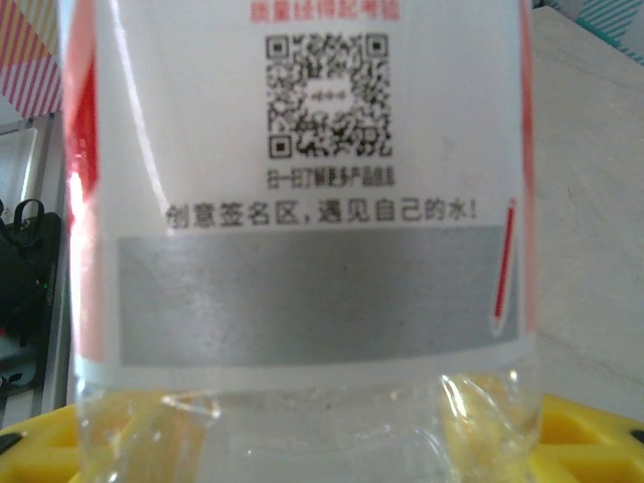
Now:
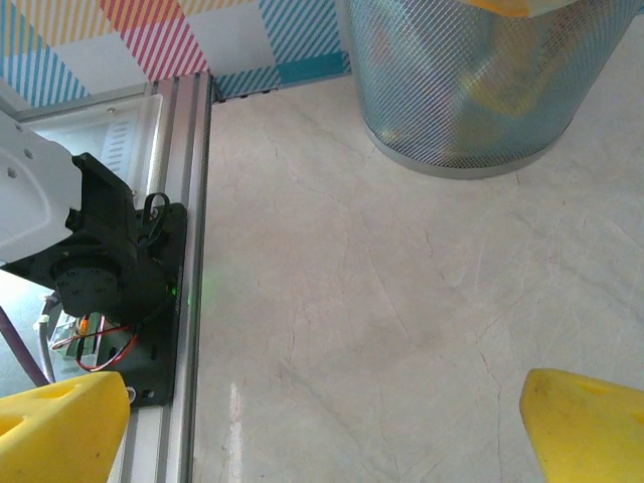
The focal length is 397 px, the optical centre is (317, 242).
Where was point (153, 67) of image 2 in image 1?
[25, 105]
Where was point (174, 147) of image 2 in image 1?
[48, 169]
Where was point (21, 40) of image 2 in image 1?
out of view
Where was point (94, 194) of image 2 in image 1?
moved
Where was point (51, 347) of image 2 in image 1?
out of view
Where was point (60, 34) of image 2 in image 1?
out of view
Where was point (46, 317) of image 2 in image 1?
out of view
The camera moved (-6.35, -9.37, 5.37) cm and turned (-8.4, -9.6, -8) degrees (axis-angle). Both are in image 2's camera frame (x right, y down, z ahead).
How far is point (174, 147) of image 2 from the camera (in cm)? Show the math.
Match in image 1: (48, 169)
Lens distortion: small
Without the rotation = (48, 169) rotated by (8.4, 9.6, 8) degrees = (142, 85)
Shift in y = 85 - 147 = -62 px
Pixels from centre = 85 - 242 = -157 px
Depth = (focal length * move down - pixels from centre * move ahead) / shift = (397 * (-9.37) - (-157) * 5.37) / (-62) = (-3719.89 - (-843.09)) / (-62) = -2876.8 / (-62) = 46.4 cm
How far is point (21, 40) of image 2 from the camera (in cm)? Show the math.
Match in image 1: out of view, so can't triangulate
Depth ≈ 46.7 cm
